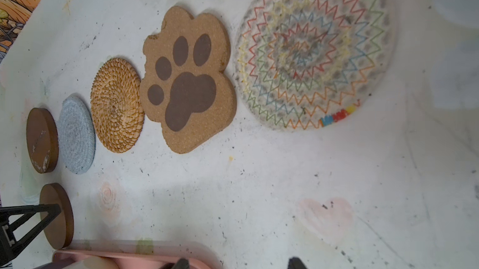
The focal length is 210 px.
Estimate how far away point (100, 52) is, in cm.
27.4
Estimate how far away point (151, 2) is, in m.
0.220
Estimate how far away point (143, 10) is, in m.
0.228
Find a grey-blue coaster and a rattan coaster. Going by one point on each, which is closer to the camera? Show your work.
Grey-blue coaster: at (75, 126), depth ≈ 30.9 cm
Rattan coaster: at (117, 111), depth ≈ 25.8 cm
Comparison: 25.8 < 30.9
Closer: rattan coaster
